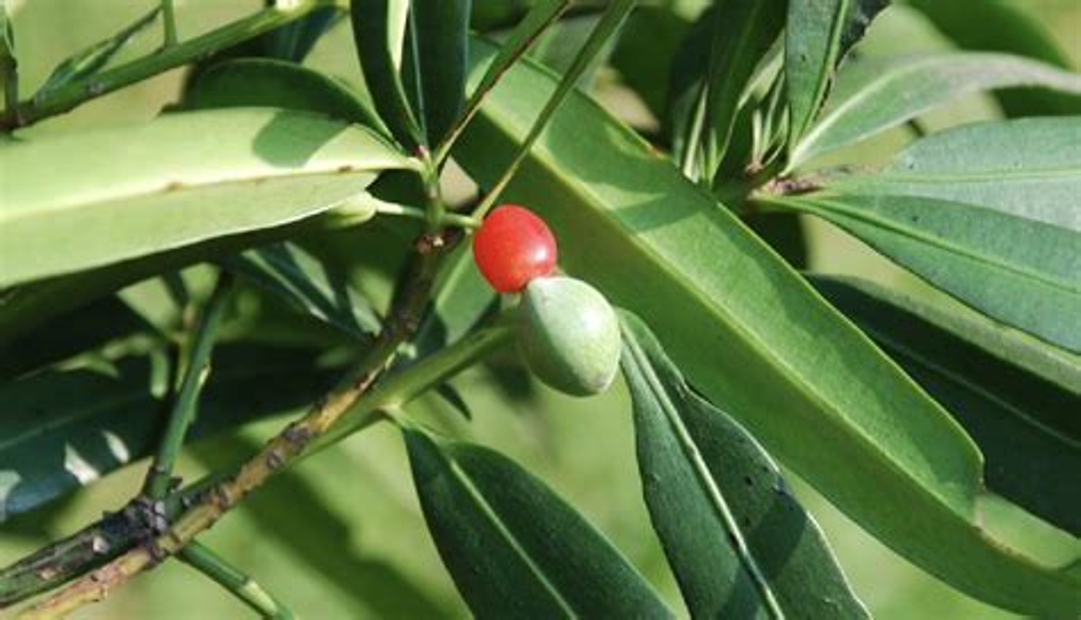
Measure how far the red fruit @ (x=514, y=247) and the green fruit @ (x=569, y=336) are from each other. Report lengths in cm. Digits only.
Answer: 1.0
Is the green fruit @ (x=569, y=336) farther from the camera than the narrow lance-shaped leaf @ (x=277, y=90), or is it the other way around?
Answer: narrow lance-shaped leaf
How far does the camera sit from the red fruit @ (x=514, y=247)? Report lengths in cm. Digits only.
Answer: 20.7
